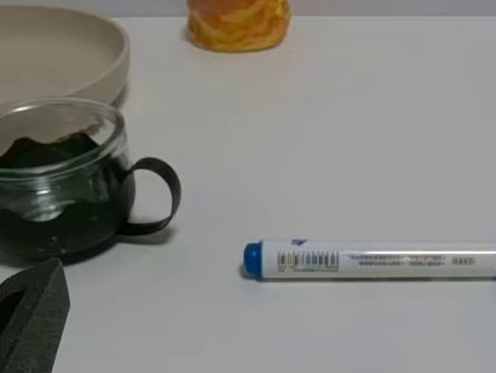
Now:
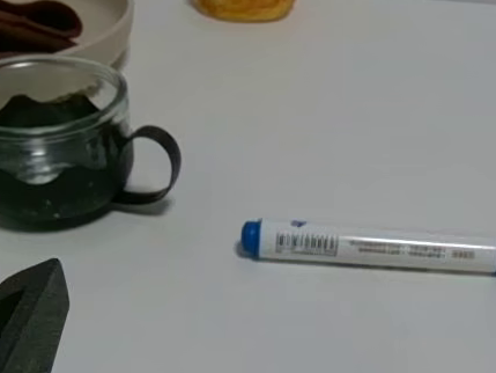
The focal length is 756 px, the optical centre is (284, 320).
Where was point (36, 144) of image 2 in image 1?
[40, 182]
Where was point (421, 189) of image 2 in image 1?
[420, 201]
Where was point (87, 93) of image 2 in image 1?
[88, 131]
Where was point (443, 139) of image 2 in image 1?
[440, 151]
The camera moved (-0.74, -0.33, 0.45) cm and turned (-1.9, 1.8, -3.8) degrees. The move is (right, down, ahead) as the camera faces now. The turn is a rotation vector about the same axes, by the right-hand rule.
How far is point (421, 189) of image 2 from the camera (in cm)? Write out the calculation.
In image 1: (420, 201)
Lens distortion: small
Without the rotation = (420, 201) rotated by (1.9, -1.8, 3.8) degrees = (405, 184)
Shift in x = 405 − 421 = -16 px
Pixels from centre = 405 − 284 = 121 px
Depth = (focal length × move right − pixels from centre × move ahead) / shift = (756 × (-0.74) − 121 × 0.45) / (-16) = (-559.44 − 54.45) / (-16) = -613.89 / (-16) = 38.4 cm
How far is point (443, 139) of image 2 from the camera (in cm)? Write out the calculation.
In image 1: (440, 151)
Lens distortion: small
Without the rotation = (440, 151) rotated by (1.9, -1.8, 3.8) degrees = (428, 136)
Shift in x = 428 − 443 = -15 px
Pixels from centre = 428 − 284 = 144 px
Depth = (focal length × move right − pixels from centre × move ahead) / shift = (756 × (-0.74) − 144 × 0.45) / (-15) = (-559.44 − 64.8) / (-15) = -624.24 / (-15) = 41.6 cm
